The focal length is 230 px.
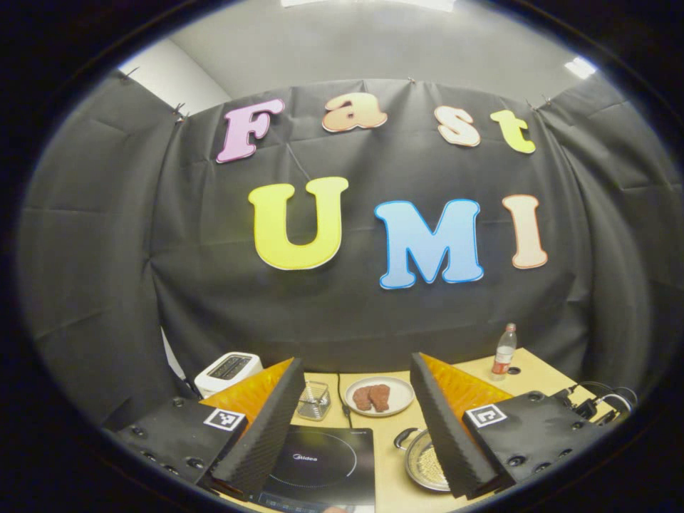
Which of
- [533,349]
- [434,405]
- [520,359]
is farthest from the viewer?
[533,349]

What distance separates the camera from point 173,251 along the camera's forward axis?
0.78 m

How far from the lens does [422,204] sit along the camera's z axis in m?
0.72

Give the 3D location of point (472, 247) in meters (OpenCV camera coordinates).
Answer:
(0.441, -0.035, 0.684)

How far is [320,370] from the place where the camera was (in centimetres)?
76.6

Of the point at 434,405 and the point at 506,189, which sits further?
the point at 506,189

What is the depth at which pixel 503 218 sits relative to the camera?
0.67 m

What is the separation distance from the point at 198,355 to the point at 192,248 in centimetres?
55.6

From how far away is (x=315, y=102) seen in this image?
0.79m

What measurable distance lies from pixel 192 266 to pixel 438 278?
0.92 meters

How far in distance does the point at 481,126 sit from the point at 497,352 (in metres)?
1.04

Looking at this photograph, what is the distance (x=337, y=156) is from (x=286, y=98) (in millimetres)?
503

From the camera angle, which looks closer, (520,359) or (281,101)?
(520,359)

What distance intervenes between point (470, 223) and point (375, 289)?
0.42 m

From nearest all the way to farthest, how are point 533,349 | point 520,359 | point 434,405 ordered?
point 434,405
point 520,359
point 533,349

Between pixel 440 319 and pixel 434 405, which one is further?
pixel 440 319

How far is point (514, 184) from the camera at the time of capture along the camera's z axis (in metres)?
0.68

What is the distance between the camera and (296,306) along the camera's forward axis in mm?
747

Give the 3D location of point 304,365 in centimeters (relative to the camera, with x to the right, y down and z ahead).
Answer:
(-14.6, 47.2, 77.0)

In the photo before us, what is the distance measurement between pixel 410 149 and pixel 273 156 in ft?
1.67

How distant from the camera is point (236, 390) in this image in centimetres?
9.3

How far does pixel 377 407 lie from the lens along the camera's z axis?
50.4 centimetres

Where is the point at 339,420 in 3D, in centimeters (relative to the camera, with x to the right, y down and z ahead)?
(-1.3, 51.4, 47.4)
